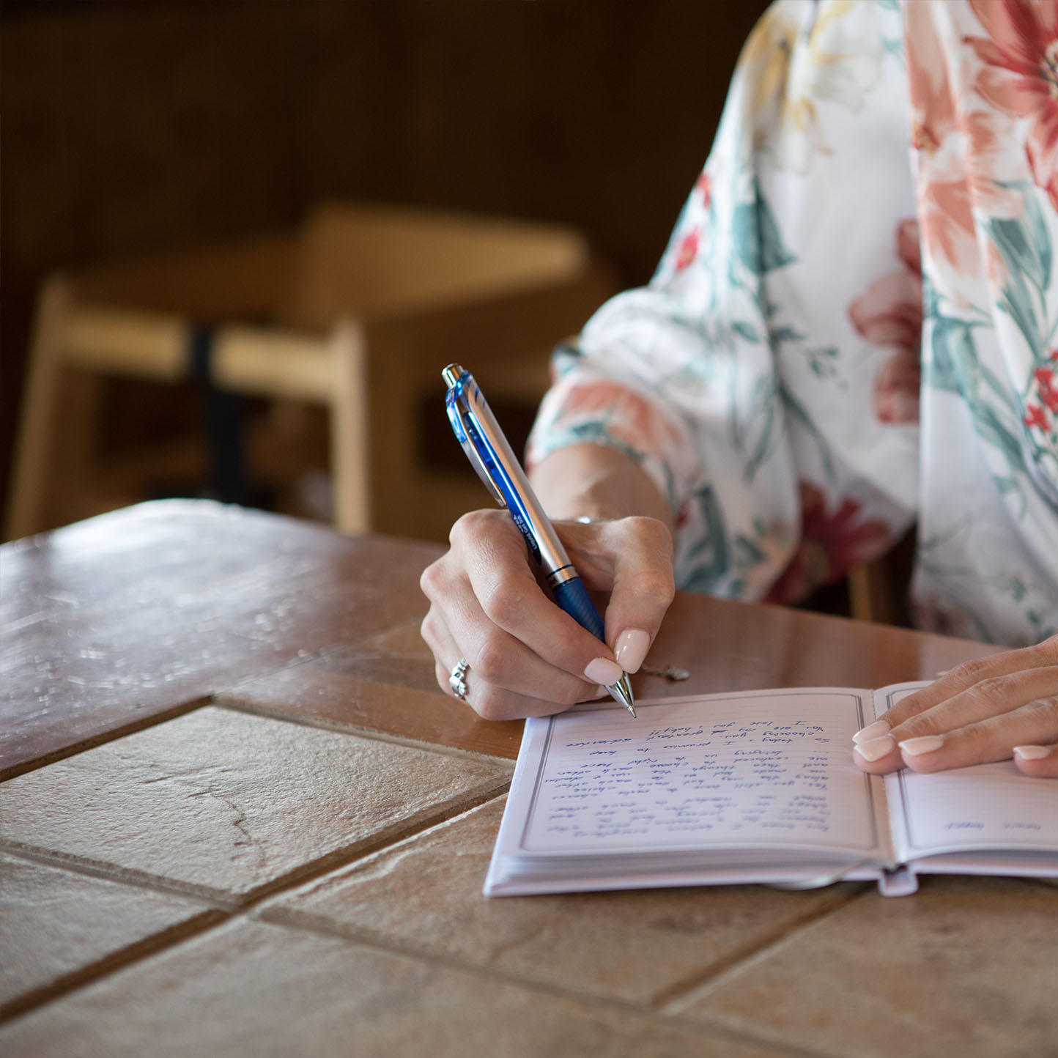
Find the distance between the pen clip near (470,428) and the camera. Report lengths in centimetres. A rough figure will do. The range from the camera to the pen clip near (470,428) is 90 centimetres.
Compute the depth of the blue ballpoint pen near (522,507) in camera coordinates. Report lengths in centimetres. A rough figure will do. The blue ballpoint pen near (522,507) has a depth from the camera of 88 centimetres.
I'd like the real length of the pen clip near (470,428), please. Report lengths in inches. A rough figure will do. The overall length of the pen clip near (470,428) works out to 2 inches.
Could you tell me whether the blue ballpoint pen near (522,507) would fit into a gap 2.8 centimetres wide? Yes
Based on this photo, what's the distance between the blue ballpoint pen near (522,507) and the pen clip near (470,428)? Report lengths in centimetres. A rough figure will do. Straight-line distance, the blue ballpoint pen near (522,507) to the pen clip near (470,428): 4 centimetres.
